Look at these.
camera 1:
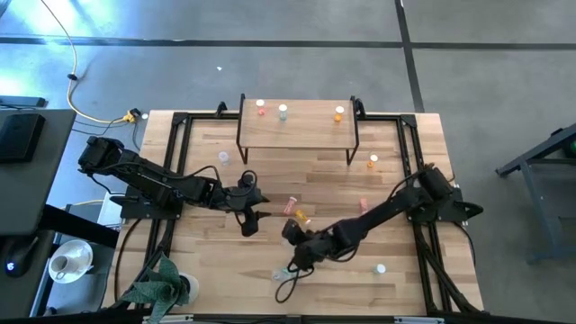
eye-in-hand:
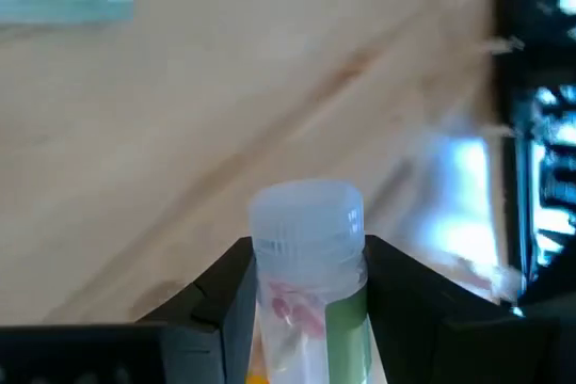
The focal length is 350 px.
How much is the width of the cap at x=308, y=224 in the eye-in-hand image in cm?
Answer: Approximately 2.8 cm
